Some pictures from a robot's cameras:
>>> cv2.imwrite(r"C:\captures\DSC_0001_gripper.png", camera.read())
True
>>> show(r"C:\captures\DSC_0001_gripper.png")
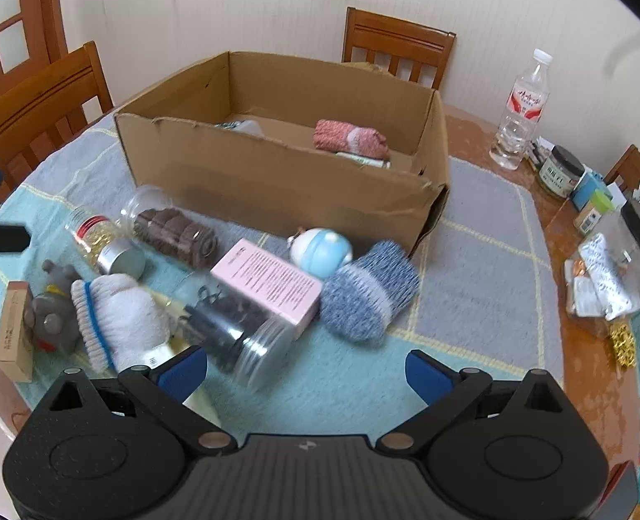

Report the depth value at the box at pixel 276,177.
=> 21.5 cm.
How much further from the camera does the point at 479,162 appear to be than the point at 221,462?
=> 37.9 cm.
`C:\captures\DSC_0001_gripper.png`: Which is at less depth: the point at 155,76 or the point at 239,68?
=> The point at 239,68.
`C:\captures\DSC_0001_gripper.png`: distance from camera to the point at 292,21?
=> 90.4 cm.
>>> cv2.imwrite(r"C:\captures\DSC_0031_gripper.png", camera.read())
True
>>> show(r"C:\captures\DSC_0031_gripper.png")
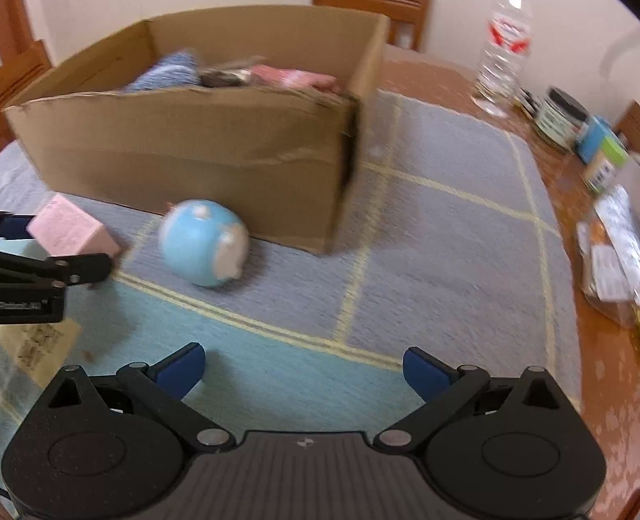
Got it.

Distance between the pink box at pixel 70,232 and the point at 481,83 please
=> 47.0 cm.
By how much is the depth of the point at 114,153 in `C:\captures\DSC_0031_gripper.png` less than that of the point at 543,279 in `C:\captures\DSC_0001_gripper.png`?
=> 14.3 cm.
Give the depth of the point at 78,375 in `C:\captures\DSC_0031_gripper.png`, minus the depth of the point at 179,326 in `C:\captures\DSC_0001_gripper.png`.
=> -12.1 cm.
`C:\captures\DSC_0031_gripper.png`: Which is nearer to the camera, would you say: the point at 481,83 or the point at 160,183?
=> The point at 160,183.
